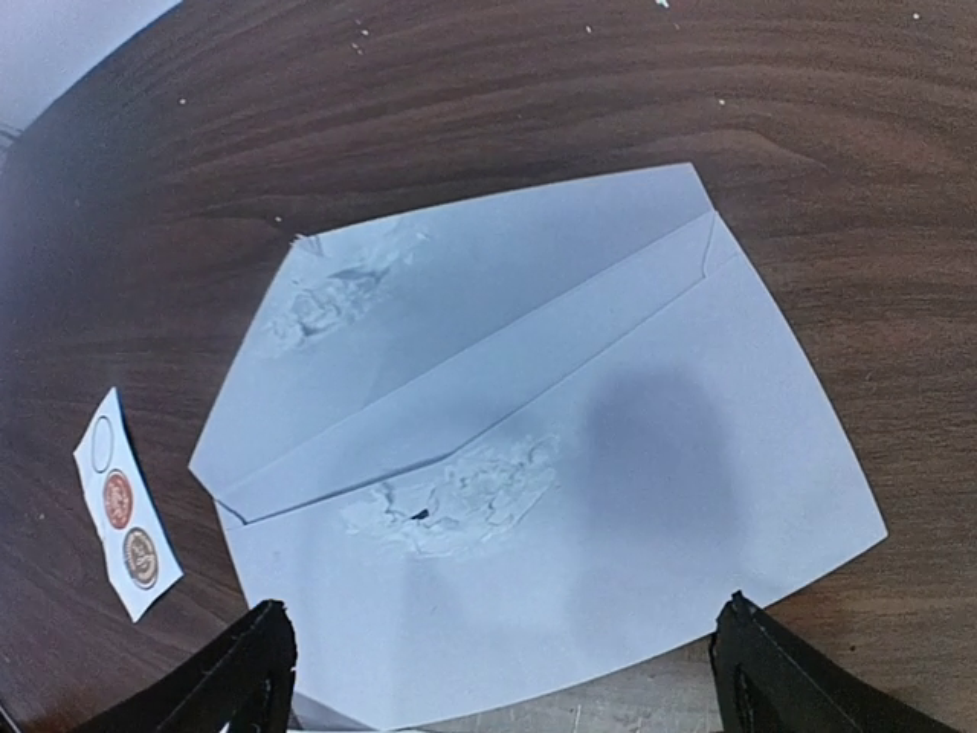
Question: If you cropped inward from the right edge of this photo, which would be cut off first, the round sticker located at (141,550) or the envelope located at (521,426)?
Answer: The envelope.

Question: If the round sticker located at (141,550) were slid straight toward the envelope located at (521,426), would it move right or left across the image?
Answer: Right.

